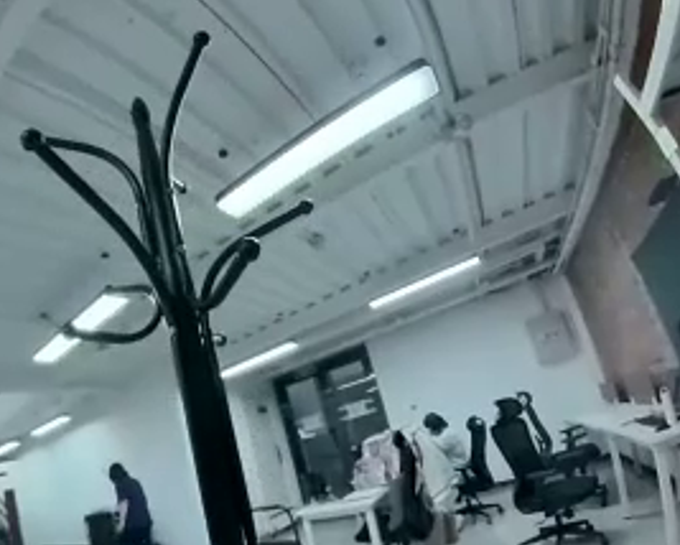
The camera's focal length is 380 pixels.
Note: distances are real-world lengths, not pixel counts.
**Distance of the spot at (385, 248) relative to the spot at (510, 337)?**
2.17 m

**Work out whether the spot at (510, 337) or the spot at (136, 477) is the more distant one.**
the spot at (510, 337)

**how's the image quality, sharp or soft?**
Soft and a bit blurry, low detail

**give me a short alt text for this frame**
Black coat stand in a white-walled office, seen from a low, tilted angle.

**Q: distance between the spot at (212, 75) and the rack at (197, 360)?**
1.79 m

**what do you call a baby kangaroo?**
A joey

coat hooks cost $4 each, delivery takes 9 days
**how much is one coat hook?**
Each coat hook costs $4.

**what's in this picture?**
A tilted view of an office with a black coat stand up close, ceiling lights overhead, and desks, office chairs and a couple of people in the background.

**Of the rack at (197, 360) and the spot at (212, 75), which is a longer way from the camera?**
the spot at (212, 75)

